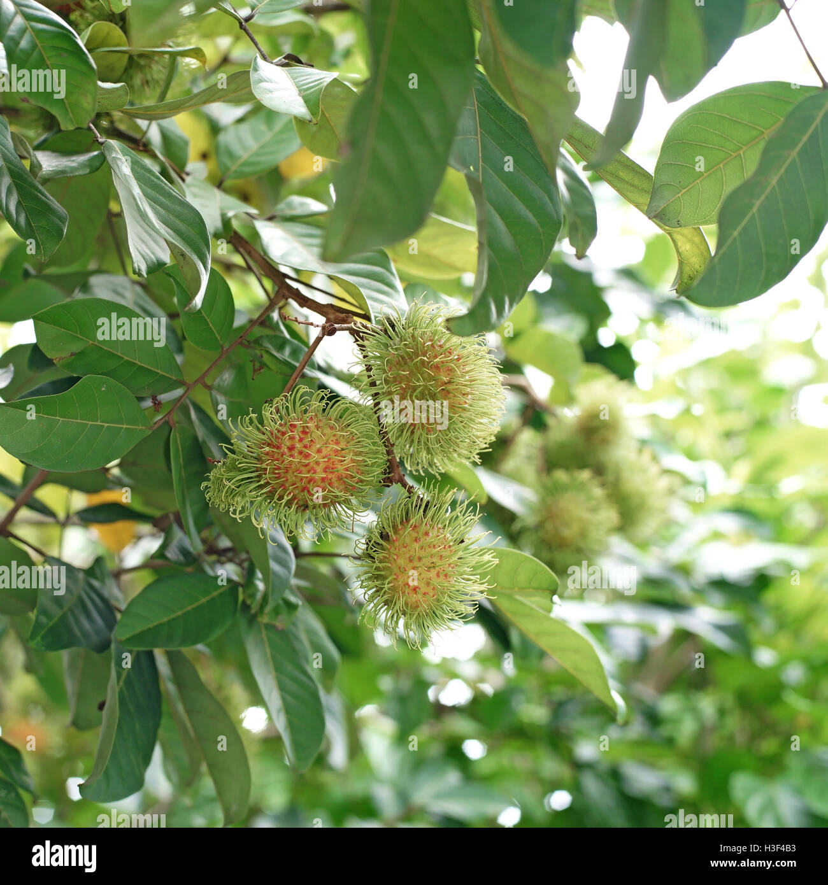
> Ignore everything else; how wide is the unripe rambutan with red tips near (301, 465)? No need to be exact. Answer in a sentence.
It measures about 2 inches.
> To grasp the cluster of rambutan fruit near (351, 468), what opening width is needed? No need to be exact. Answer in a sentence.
It measures about 4 inches.
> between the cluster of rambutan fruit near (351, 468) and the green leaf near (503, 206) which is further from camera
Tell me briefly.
Farther: the cluster of rambutan fruit
